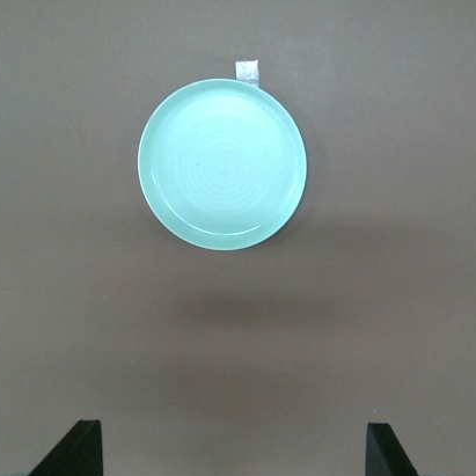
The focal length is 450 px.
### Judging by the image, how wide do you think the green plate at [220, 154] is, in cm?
The real-world width of the green plate at [220, 154] is close to 18.6 cm.

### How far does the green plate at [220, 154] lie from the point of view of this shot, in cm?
The camera sees the green plate at [220, 154] at a depth of 50.1 cm.

